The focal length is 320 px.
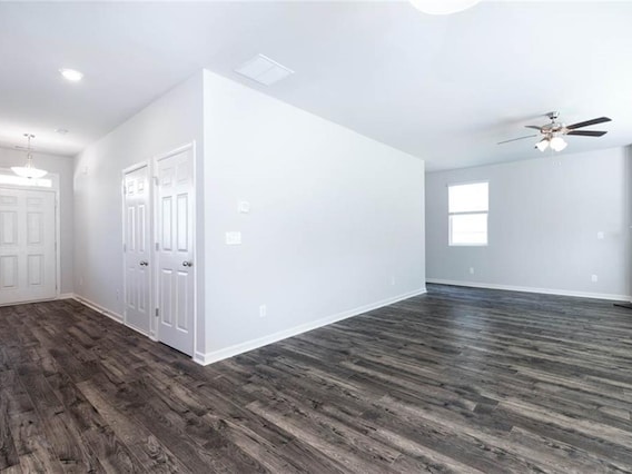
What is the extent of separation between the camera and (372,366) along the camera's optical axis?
9.44ft

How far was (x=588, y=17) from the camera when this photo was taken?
2163mm

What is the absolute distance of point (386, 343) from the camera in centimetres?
349

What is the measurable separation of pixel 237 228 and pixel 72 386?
183 cm

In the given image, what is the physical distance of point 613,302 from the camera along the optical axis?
5.33m

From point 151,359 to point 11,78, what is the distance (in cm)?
306

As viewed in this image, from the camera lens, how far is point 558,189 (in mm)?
6064

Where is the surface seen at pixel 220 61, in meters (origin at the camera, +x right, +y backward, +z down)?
(-0.83, -2.83, -1.55)

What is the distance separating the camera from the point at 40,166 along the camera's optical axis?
601cm

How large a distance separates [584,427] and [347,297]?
2981mm

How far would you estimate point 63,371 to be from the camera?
2.91 meters

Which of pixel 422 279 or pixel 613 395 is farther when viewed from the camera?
pixel 422 279

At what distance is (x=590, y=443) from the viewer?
1744mm

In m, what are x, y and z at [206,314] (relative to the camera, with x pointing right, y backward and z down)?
(-1.01, -2.98, 0.72)

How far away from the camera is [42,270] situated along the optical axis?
6.01 m

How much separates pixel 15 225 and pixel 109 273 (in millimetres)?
2465

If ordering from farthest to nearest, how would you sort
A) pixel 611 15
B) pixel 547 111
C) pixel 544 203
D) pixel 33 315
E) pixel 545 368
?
1. pixel 544 203
2. pixel 33 315
3. pixel 547 111
4. pixel 545 368
5. pixel 611 15

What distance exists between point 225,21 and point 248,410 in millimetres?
2745

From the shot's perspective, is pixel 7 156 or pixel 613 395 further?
pixel 7 156

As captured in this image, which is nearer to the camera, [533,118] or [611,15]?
[611,15]

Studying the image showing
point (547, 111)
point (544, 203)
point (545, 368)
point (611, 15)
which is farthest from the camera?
point (544, 203)

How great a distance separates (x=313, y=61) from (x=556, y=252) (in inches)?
243

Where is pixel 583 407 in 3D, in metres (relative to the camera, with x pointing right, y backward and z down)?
(1.86, -2.11, 1.19)
